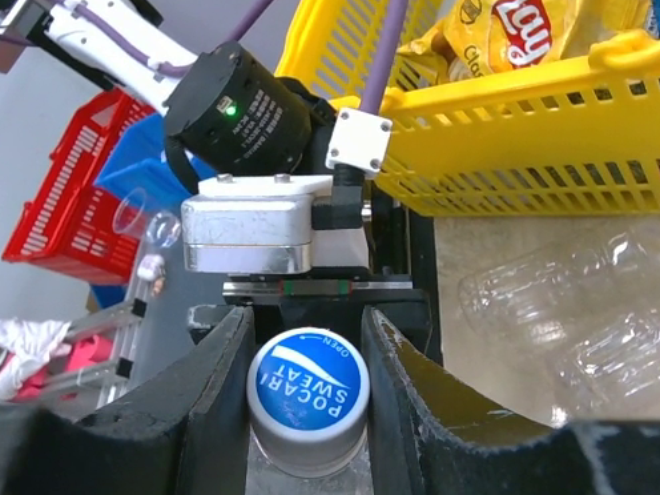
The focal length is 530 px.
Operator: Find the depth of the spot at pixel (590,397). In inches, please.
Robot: Estimated at 16.7 inches.
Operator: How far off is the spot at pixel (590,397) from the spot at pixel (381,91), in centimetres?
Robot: Roughly 35.8 centimetres in a straight line.
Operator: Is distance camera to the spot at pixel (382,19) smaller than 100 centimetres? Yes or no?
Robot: Yes
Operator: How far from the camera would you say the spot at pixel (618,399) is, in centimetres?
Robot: I'd estimate 41.1 centimetres.
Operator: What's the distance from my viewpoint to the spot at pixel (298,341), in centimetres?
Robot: I'd say 11.7 centimetres.
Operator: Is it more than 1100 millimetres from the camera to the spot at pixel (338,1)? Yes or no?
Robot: No
